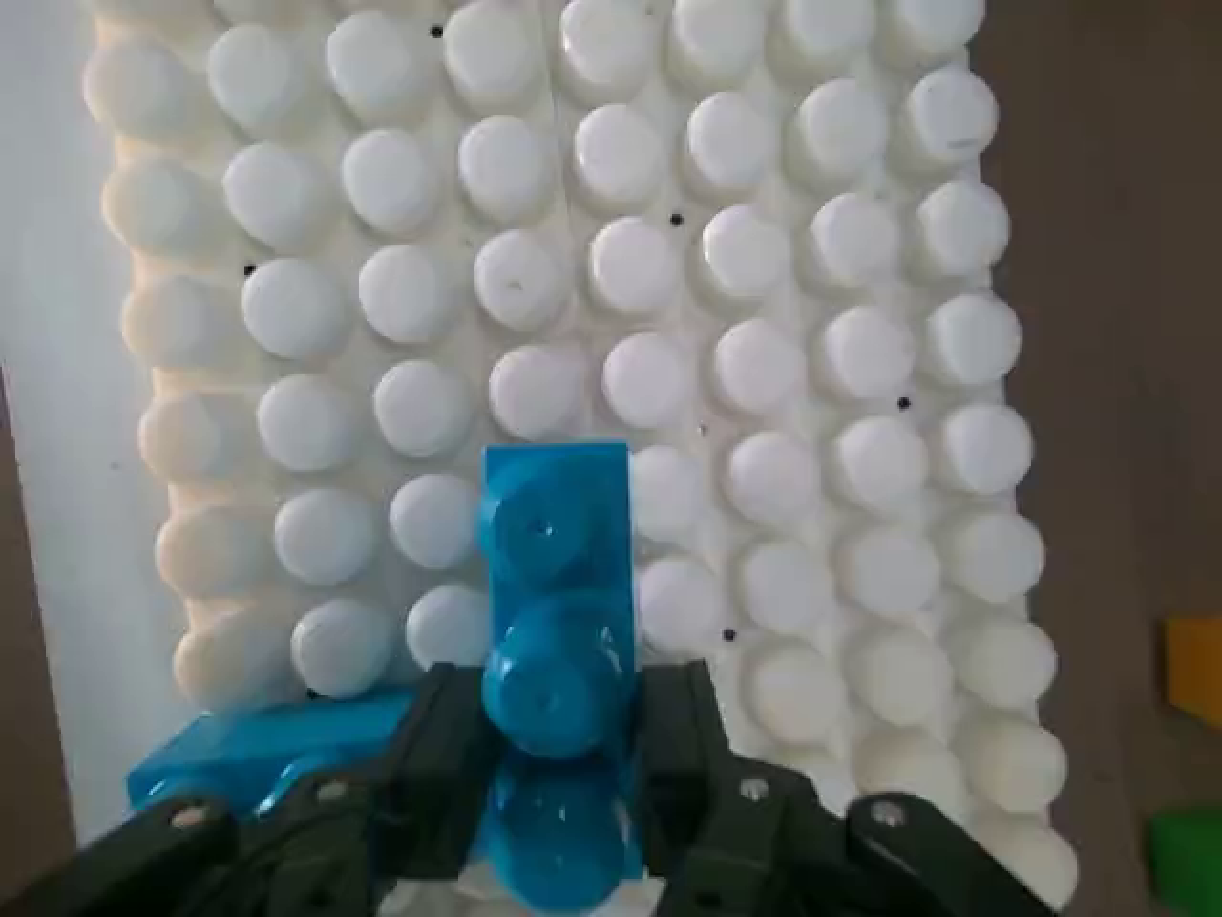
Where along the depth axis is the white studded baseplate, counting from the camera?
Roughly 20.5 cm.

